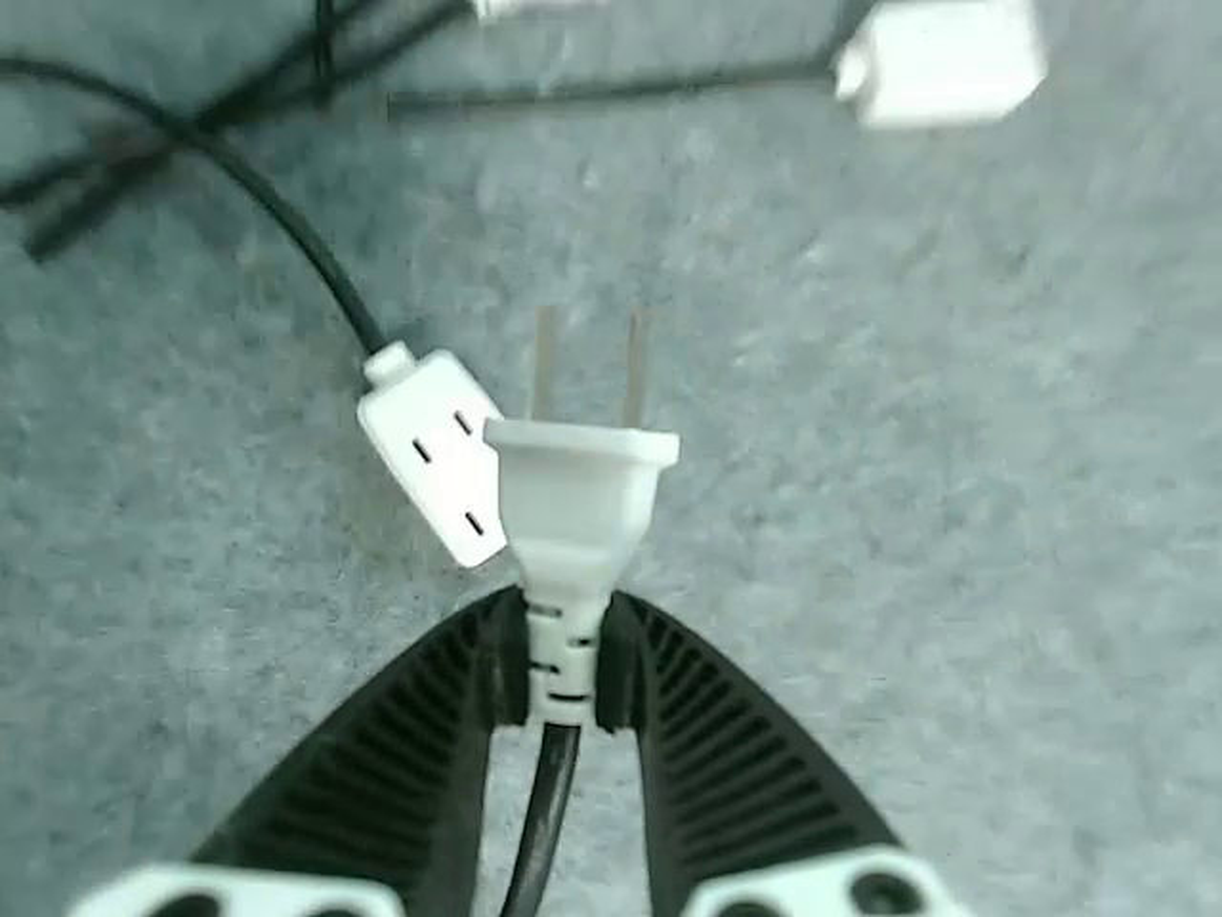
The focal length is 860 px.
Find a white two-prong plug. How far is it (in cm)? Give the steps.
Position in the image: (579, 486)
Edges: (504, 527), (653, 502)
Span in pixels = √((653 − 504)² + (527 − 502)²) = 151 px
Physical span ≈ 2.1 cm
Depth = focal length × physical span ÷ span in pixels = 860 × 2.1 ÷ 151 = 12.0 cm
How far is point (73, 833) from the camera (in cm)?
20.5
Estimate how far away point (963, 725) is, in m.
0.245
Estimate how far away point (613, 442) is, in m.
0.109
